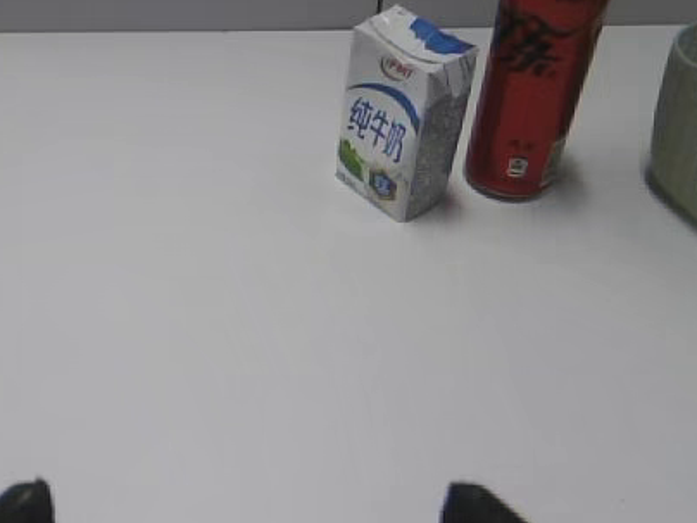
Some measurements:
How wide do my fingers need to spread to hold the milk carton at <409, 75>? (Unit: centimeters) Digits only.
6.8
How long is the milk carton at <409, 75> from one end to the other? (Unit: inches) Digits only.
4.3
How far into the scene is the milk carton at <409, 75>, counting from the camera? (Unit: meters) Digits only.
0.442
